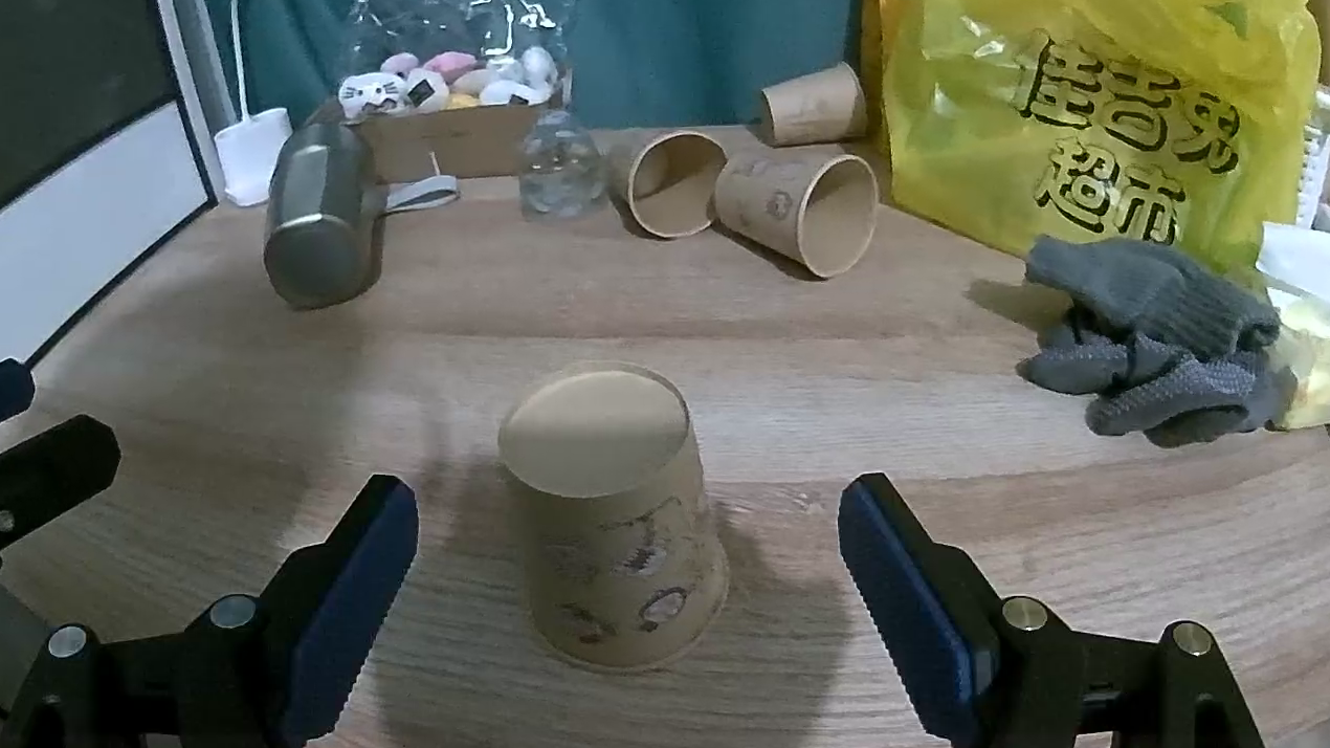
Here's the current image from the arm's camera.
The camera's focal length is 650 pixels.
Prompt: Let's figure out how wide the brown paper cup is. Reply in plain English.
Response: The brown paper cup: about 5.2cm.

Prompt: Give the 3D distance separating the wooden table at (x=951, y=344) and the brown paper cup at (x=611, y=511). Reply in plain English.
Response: They're about 22.6cm apart.

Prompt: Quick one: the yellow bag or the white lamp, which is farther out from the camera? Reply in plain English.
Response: Looks like the white lamp.

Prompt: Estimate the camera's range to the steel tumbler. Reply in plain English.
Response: It's 35.9cm away.

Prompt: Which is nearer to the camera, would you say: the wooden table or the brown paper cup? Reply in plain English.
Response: The brown paper cup is closer.

